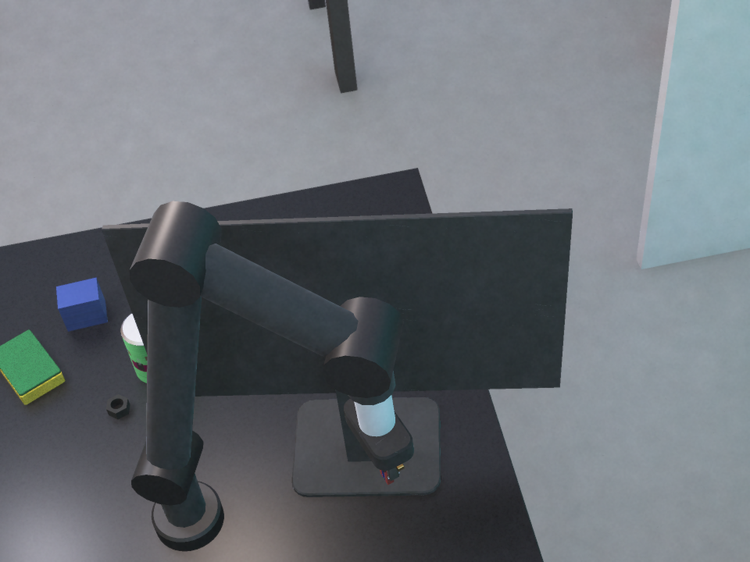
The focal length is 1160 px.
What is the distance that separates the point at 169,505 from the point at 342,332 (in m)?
0.498

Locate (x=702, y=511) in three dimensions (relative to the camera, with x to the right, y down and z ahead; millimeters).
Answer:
(670, 472, 2379)

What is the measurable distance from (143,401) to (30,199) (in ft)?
4.847

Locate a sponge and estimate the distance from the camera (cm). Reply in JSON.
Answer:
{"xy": [29, 368], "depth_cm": 186.9}

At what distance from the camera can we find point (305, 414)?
1794 mm

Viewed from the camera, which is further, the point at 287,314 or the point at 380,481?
the point at 380,481

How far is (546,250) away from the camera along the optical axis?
1411mm

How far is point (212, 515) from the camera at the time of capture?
1660 mm

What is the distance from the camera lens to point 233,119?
3301mm

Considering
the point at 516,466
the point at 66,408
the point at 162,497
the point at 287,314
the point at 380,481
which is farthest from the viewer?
the point at 516,466

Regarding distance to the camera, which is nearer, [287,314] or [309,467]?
[287,314]

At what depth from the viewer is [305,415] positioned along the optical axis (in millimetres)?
1792

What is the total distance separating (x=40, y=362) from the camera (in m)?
1.875

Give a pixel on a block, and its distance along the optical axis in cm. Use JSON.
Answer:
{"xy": [81, 304], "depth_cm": 191.6}

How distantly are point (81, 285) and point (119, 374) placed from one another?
6.74 inches

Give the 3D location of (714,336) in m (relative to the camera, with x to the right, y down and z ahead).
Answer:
(0.778, 0.128, 2.669)

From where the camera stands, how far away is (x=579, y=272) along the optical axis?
9.275ft

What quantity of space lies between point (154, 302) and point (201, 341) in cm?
30.5

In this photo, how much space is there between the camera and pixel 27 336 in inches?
75.35
